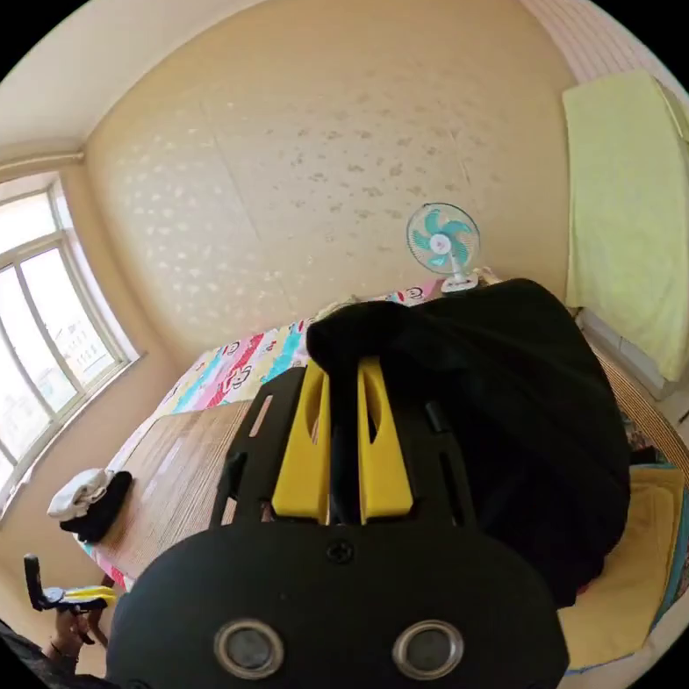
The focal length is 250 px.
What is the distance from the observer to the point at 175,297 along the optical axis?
169.9cm

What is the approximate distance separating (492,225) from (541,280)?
554mm

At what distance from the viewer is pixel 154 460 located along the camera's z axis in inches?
34.07

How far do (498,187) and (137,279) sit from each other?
2808 mm

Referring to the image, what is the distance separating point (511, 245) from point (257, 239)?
167.3 centimetres

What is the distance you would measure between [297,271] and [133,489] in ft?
5.012

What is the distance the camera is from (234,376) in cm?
131.1

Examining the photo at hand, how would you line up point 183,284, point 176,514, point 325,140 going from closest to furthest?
point 176,514 → point 325,140 → point 183,284

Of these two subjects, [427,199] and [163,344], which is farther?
[163,344]

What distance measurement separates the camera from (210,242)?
1502 mm

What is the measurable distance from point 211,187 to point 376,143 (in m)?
1.076

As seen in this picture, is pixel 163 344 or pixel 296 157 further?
pixel 163 344

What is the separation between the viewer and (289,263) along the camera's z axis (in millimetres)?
1552

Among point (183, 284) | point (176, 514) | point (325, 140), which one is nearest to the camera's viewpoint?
point (176, 514)

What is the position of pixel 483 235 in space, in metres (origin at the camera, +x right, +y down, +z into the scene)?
(0.883, -0.705, 1.355)

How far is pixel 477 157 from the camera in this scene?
1.138m

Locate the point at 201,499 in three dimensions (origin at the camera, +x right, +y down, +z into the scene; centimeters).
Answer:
(-46.8, 49.8, 62.0)

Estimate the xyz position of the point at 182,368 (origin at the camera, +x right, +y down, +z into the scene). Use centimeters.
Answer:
(-150.4, 20.0, 198.3)

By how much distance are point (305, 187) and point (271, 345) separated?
3.294 feet

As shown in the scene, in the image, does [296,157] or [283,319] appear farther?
[283,319]

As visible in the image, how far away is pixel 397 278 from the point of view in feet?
5.071

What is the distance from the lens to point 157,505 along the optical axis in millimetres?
628

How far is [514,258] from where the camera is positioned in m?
1.382
